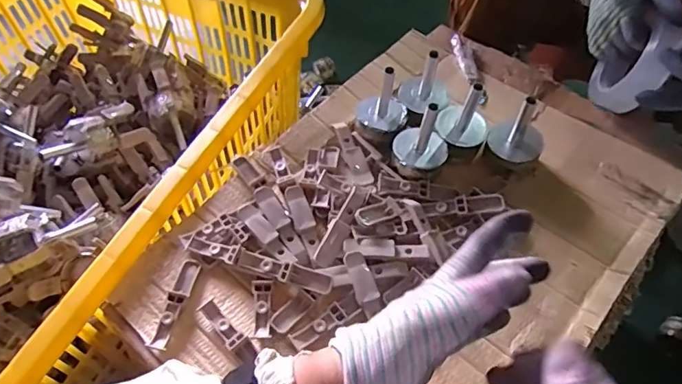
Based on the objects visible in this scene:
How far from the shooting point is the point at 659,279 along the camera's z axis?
945mm

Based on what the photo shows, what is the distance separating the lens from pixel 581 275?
533mm

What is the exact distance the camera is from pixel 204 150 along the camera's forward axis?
0.58 m

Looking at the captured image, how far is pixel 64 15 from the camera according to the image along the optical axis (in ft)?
3.22

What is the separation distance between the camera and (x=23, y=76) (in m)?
0.82

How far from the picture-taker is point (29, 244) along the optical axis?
1.862 feet

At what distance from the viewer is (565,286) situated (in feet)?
1.72

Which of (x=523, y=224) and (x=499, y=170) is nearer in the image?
(x=523, y=224)

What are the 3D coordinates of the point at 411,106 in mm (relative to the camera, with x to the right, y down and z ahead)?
(86, -106, 615)

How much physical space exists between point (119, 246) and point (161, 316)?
0.09m

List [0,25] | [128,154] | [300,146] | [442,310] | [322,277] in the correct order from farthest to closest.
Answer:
[0,25] > [128,154] > [300,146] > [322,277] > [442,310]

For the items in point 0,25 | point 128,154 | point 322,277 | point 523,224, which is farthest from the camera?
point 0,25

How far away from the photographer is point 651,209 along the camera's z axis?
56.9 cm

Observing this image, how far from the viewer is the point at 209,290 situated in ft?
1.60

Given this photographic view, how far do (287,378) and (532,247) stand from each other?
0.36 meters

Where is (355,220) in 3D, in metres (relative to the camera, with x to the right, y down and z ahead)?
(0.014, 0.031, 0.527)

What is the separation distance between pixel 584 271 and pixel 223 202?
0.40 m

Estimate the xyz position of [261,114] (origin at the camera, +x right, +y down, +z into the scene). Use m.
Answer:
(-0.125, -0.121, 0.762)

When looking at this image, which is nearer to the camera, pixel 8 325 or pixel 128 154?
pixel 8 325

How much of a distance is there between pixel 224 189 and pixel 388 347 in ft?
1.11

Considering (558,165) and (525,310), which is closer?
(525,310)

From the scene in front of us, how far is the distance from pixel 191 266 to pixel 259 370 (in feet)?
0.74

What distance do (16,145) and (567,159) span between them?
2.524 feet
